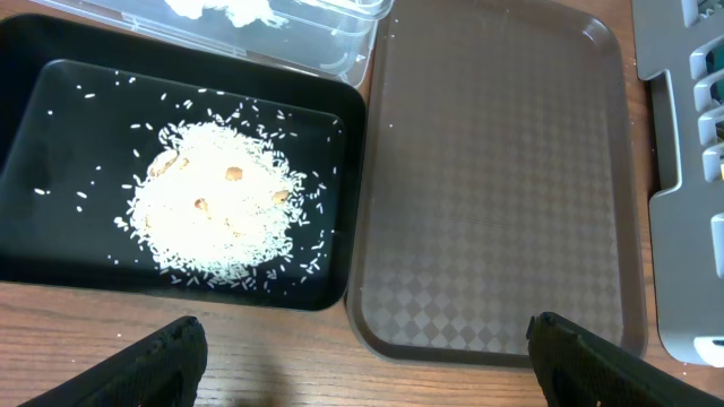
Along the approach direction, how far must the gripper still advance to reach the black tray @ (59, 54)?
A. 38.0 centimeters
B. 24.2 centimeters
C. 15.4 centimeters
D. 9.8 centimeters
B
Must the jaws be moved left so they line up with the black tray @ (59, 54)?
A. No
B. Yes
B
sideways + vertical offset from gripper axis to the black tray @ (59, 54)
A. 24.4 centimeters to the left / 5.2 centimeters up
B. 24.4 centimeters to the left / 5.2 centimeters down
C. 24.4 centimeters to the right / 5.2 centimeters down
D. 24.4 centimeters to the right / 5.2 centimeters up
A
